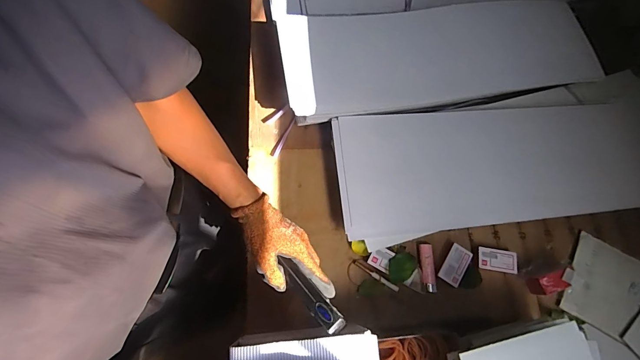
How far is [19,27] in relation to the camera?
0.675 feet

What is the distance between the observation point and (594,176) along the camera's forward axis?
621mm

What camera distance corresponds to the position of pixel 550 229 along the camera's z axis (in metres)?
0.593

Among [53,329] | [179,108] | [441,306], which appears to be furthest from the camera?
[441,306]

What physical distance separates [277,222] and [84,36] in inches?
10.74

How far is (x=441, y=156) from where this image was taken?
24.45 inches

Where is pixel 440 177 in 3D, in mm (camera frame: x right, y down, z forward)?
(225, -5, 610)

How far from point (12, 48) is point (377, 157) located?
20.22 inches

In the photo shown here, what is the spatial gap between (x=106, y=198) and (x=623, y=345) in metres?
0.793

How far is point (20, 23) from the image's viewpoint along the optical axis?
0.205 metres

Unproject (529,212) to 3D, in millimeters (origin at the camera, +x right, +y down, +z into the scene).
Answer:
(378, 59, 593)

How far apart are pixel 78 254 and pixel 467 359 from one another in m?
0.417

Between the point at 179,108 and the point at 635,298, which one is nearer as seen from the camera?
the point at 179,108

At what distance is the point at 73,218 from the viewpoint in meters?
0.284

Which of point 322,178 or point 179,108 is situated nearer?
point 179,108

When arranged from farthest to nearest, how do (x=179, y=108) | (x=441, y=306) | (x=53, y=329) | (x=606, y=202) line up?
(x=606, y=202) → (x=441, y=306) → (x=179, y=108) → (x=53, y=329)

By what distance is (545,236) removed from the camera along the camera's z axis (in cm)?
59.1

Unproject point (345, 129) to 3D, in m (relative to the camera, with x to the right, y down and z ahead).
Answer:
(0.049, -0.095, 0.625)

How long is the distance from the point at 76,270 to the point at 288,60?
1.621ft

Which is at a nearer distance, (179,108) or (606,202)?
(179,108)

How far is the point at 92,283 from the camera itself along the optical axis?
272 millimetres

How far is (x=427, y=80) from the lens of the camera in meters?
0.731

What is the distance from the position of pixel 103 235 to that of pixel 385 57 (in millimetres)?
658
